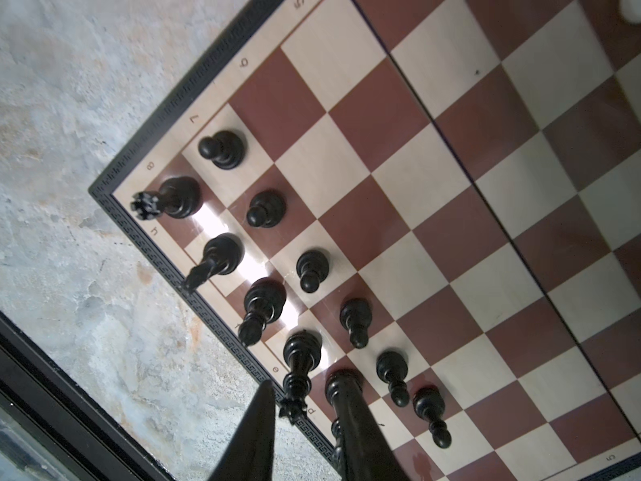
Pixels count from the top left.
Q1. Of the slim black plastic chessman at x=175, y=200 and the board at x=463, y=138, which is farther away from the fingertips on the gripper?
A1. The board

Q2. The board at x=463, y=138 stays put; if you carried the small black pawn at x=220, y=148 there, would you move it right or left across the image?
A2. Right

